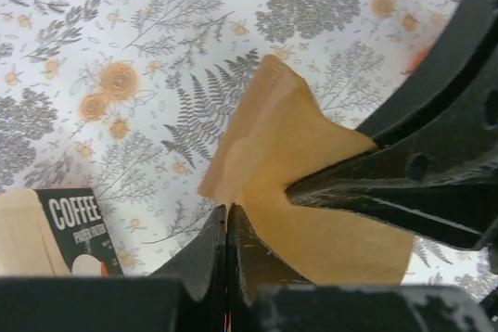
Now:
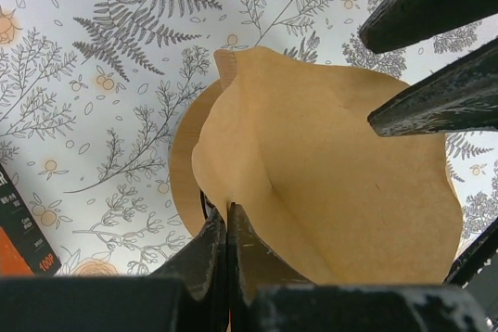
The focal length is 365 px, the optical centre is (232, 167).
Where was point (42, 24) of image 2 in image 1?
[143, 128]
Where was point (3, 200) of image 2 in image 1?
[103, 244]
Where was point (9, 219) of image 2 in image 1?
[106, 257]
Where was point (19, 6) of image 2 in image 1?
[131, 116]
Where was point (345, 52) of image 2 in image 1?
hidden
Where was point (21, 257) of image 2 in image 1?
hidden
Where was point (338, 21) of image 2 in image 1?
hidden
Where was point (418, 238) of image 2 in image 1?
hidden
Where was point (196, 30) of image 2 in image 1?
hidden
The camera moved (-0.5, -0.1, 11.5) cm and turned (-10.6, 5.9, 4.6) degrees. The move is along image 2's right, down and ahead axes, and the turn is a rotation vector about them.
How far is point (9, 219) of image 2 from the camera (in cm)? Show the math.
Same point in image 1: (106, 257)
Lens distortion: small
Without the rotation = (106, 257) rotated by (10.6, -5.9, -4.6) degrees = (72, 201)
Disparity in x = 72 − 9 = 63 px
Pixels from centre = 72 − 232 = -160 px
Depth = (focal length × move right − pixels from centre × move ahead) ÷ disparity = (365 × (-0.5) − (-160) × 11.5) ÷ 63 = (-182.5 − (-1840)) ÷ 63 = 1657.5 ÷ 63 = 26.3 cm
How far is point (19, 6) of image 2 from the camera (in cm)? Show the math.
Same point in image 1: (131, 116)
Lens distortion: small
Without the rotation = (131, 116) rotated by (10.6, -5.9, -4.6) degrees = (77, 52)
Disparity in x = 77 − 19 = 58 px
Pixels from centre = 77 − 232 = -155 px
Depth = (focal length × move right − pixels from centre × move ahead) ÷ disparity = (365 × (-0.5) − (-155) × 11.5) ÷ 58 = (-182.5 − (-1782.5)) ÷ 58 = 1600 ÷ 58 = 27.6 cm
